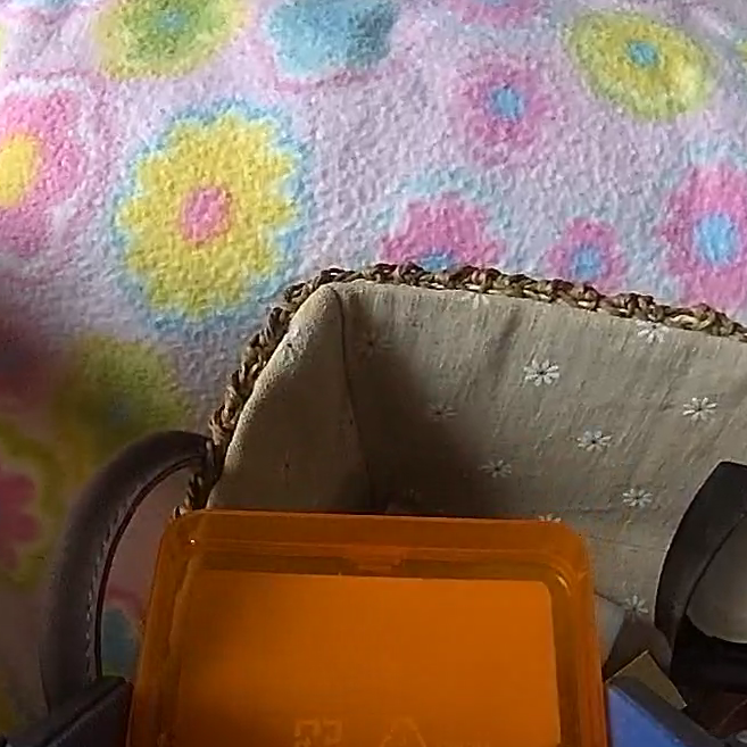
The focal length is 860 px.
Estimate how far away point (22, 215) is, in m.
0.24
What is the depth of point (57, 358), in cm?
25.7
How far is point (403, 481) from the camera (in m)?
0.26
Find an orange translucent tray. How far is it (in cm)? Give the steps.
Pixel: (323, 667)
Edges: (140, 660), (599, 675)
Size in pixels = √((599 - 140)² + (675 - 660)²) = 459 px
Physical size ≈ 7.7 cm
Distance from the camera = focal length × physical size / size in pixels = 860 × 7.7 / 459 = 14.4 cm
